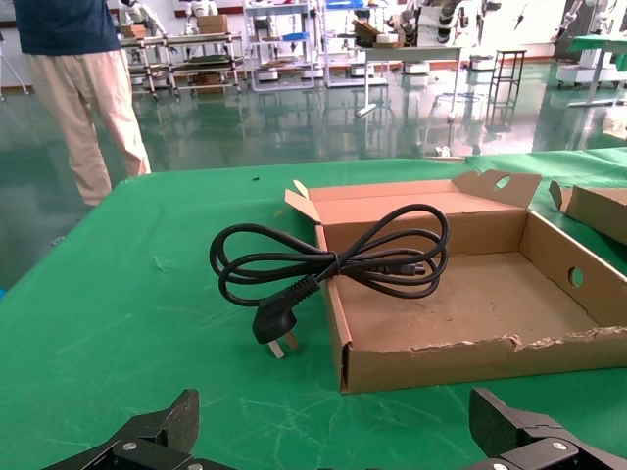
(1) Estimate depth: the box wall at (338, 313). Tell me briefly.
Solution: In this image, the depth of the box wall at (338, 313) is roughly 0.29 m.
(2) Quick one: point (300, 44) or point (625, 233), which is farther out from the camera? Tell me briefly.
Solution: Of point (625, 233) and point (300, 44), the one sitting further away is point (300, 44).
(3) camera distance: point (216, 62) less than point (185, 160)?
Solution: No
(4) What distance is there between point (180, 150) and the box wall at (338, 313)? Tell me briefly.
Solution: The distance of point (180, 150) from the box wall at (338, 313) is about 3.05 m.
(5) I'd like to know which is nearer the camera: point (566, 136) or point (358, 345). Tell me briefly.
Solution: Between point (566, 136) and point (358, 345), the lens is nearest to point (358, 345).
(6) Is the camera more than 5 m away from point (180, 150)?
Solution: No
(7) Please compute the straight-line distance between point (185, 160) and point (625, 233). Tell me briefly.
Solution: The vector from point (185, 160) to point (625, 233) has a length of 2.79 m.
